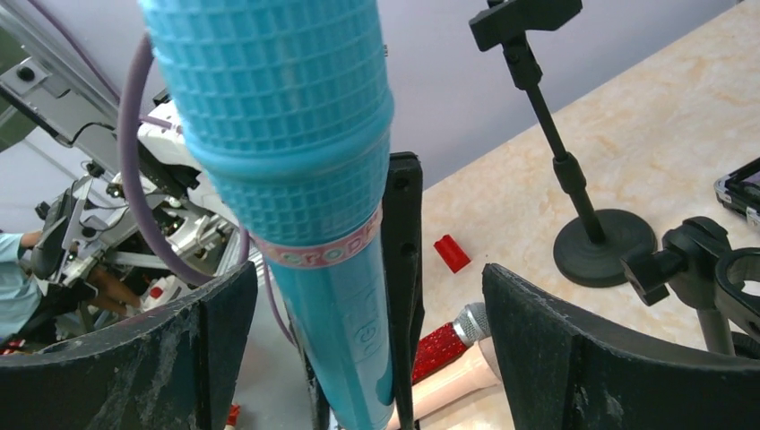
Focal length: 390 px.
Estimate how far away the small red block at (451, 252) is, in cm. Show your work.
True size: about 5.7 cm
Edges: (441, 239), (463, 267)
Apparent size = sqrt((463 - 441)^2 + (267 - 239)^2) = 36 px
Distance from the camera = focal length * true size / apparent size = 390 * 5.7 / 36 = 61.8 cm
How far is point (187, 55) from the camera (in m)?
0.060
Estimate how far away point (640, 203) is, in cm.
47.6
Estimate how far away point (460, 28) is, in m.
0.665
